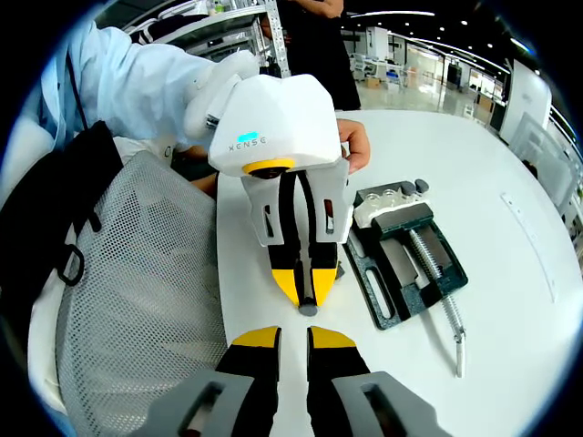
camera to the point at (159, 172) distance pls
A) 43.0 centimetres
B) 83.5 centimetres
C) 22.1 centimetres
C

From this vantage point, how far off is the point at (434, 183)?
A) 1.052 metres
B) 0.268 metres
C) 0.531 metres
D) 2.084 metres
B

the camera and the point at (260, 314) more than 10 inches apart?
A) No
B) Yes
A

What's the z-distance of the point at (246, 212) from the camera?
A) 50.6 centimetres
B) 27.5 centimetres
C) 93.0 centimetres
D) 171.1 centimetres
B

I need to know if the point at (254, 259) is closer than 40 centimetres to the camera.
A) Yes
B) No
A

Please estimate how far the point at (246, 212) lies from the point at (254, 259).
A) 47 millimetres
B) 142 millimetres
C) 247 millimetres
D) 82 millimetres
D

